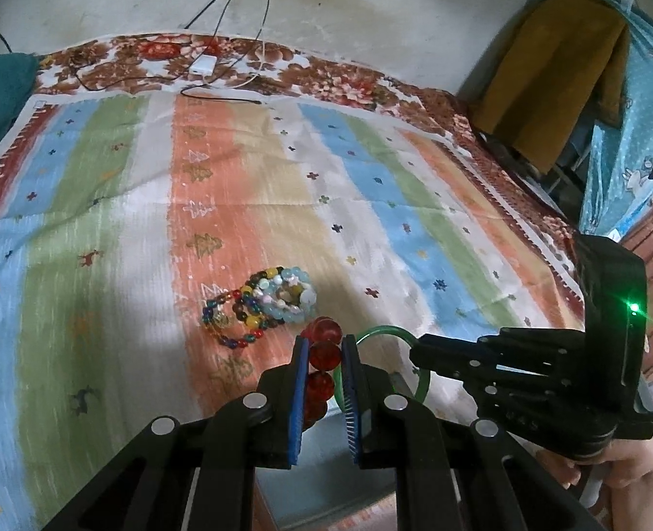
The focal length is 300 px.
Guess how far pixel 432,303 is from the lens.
39.9cm
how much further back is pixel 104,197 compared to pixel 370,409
22.4cm
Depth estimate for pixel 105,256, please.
26.3cm
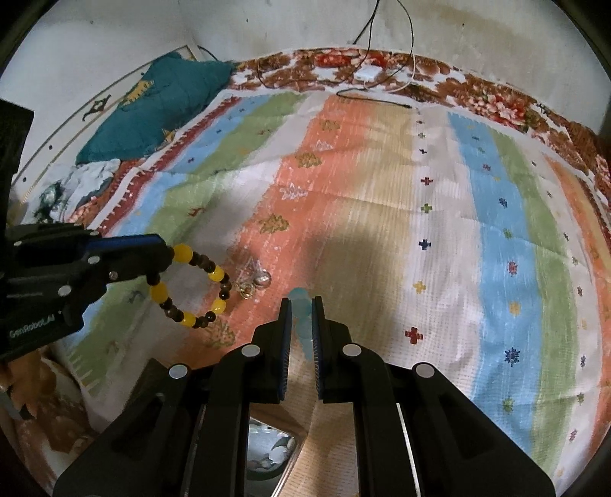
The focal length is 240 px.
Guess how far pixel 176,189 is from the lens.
36.8cm
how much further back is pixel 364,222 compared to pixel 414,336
8.7cm
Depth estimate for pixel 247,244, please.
29.0cm
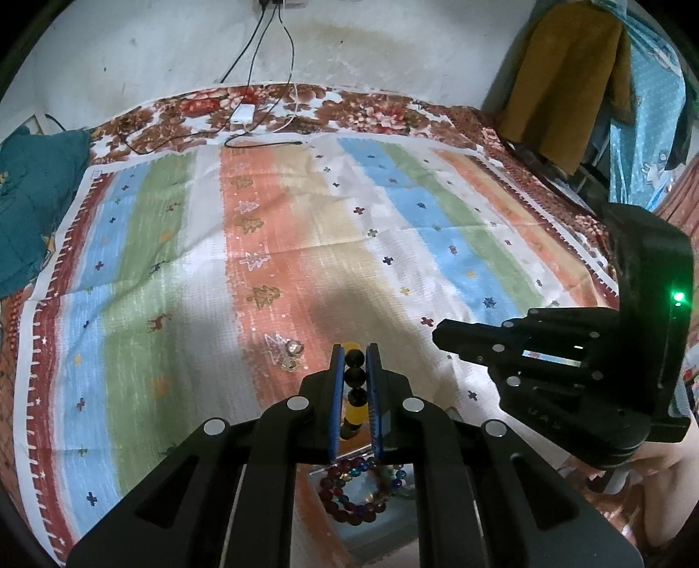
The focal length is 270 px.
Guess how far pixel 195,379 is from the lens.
23.5cm
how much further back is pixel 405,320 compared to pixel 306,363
6.2cm
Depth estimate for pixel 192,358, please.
24.9cm
